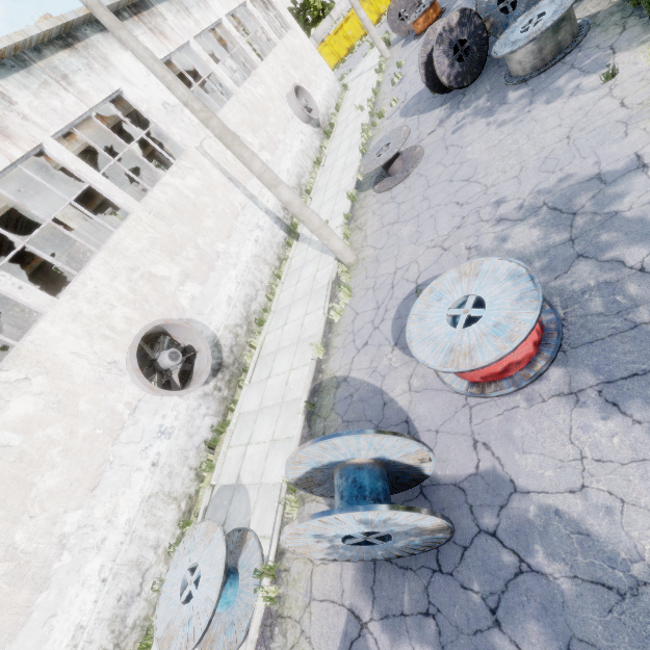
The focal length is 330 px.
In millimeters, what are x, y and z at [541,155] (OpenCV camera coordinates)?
(4631, -3628, 7092)

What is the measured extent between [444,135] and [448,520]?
1105cm

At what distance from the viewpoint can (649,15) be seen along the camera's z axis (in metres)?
6.98

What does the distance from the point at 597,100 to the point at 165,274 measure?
11672mm

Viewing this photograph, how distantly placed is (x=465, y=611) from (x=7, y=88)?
1484 centimetres

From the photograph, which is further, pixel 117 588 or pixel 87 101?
pixel 87 101

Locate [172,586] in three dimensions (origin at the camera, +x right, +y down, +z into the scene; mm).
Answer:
(-2944, 5031, 6437)

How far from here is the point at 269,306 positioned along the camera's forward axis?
1302 cm

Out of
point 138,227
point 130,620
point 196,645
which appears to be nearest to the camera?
point 196,645

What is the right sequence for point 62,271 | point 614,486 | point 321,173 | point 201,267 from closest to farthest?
point 614,486 < point 201,267 < point 321,173 < point 62,271

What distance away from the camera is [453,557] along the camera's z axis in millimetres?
4243

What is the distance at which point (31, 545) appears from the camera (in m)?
6.65

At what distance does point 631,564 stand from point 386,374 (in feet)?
13.7

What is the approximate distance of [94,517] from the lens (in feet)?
24.5

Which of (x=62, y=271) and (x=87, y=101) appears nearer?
(x=87, y=101)

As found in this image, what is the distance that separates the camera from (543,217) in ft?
20.2

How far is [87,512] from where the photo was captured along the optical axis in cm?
741

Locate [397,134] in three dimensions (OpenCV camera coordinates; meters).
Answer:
(2.42, -6.33, 11.04)

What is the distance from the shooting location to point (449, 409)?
539 cm

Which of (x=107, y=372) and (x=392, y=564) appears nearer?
(x=392, y=564)

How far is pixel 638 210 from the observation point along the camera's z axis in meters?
5.01

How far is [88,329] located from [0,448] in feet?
9.92

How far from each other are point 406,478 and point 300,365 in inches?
190
